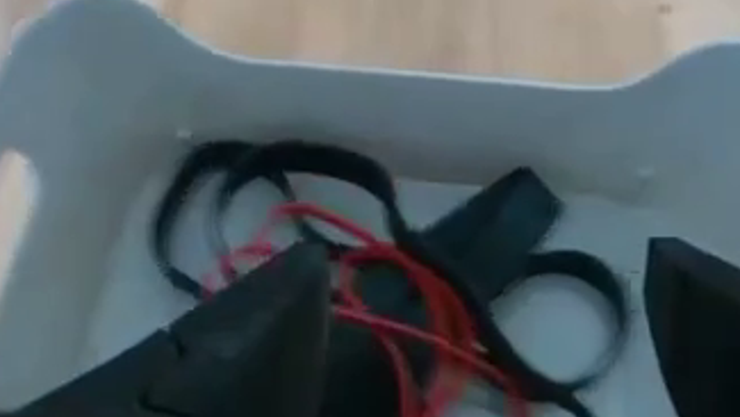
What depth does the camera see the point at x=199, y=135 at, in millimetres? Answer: The point at x=199, y=135 sits about 225mm away.
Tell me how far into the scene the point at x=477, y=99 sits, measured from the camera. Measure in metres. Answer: Looks like 0.200m.
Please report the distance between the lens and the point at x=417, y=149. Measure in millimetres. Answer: About 221mm.
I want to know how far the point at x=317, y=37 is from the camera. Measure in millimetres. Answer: 276mm, roughly.
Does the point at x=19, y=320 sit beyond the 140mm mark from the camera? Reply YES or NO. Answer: YES
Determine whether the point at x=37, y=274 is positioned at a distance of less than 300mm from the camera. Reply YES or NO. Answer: YES
